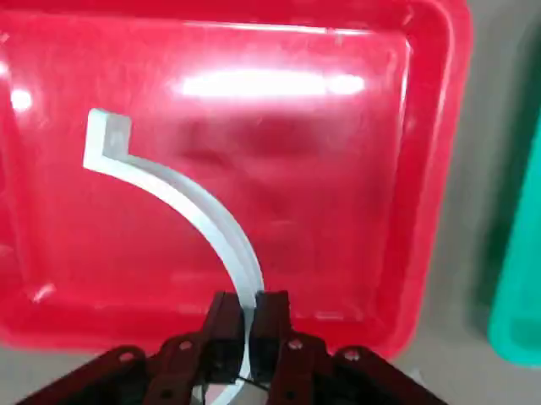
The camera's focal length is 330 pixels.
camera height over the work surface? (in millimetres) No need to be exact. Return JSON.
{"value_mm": 236}
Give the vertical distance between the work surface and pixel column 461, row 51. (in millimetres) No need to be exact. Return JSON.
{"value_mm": 27}
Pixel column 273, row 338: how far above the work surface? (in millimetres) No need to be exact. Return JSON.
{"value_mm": 146}
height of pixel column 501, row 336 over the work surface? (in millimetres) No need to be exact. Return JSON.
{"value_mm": 26}
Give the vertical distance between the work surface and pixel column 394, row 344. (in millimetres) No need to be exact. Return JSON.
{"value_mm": 26}
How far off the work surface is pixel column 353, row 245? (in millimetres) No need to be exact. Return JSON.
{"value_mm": 0}
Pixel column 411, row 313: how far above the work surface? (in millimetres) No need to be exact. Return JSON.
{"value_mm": 26}
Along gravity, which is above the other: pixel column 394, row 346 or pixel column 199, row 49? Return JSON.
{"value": "pixel column 394, row 346"}
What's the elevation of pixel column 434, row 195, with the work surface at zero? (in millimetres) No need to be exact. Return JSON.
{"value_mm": 27}
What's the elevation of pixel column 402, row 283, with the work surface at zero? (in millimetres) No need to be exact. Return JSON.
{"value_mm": 23}
